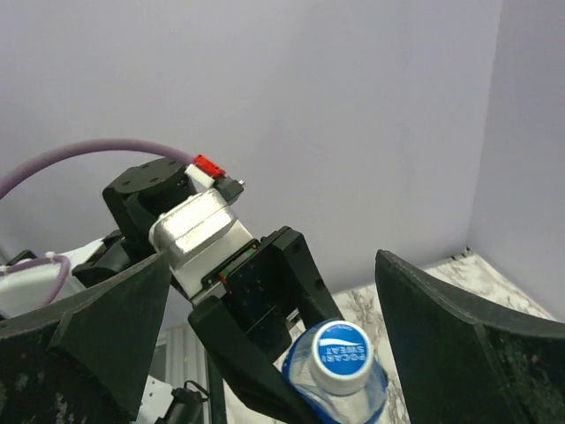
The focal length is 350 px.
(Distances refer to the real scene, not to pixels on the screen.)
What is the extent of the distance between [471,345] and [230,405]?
72.4 cm

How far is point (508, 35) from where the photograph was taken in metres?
0.663

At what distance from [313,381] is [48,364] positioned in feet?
0.445

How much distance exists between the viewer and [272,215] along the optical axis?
0.758m

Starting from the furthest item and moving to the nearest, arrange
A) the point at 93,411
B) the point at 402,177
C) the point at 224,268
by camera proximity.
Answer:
the point at 402,177, the point at 224,268, the point at 93,411

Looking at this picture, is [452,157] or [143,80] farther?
[452,157]

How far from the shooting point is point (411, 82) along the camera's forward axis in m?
0.684

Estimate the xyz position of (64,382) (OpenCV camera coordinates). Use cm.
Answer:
(-5.1, 3.9, 7.9)

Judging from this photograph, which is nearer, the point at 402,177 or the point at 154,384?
the point at 154,384

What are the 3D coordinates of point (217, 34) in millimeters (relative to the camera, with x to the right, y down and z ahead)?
(-110, -291, 557)

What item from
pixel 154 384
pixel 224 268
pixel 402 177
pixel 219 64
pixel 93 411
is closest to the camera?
pixel 93 411

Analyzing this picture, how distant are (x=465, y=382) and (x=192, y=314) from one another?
0.541 ft

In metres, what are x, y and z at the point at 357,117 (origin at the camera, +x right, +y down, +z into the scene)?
(0.146, -0.195, 0.692)

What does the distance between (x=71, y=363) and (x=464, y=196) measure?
0.946m

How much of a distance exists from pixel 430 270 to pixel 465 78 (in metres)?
0.471

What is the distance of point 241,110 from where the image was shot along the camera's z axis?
24.72 inches

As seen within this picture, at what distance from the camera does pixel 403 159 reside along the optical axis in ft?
2.528

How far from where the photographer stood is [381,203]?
81.8 centimetres

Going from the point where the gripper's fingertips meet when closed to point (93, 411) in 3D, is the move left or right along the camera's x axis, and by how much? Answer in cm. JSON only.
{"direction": "left", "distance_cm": 4.5}

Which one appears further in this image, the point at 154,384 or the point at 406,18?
the point at 406,18

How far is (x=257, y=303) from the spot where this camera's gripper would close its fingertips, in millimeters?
107

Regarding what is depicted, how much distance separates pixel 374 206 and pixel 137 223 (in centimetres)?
63.8

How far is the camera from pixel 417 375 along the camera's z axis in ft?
0.328

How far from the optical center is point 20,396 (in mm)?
67

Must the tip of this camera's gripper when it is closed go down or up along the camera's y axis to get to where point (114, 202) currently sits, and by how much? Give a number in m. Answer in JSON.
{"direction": "up", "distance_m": 0.029}

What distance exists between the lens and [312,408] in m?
0.211

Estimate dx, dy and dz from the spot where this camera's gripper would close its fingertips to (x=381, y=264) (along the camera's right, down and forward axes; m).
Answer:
(0.044, 0.000, -0.013)
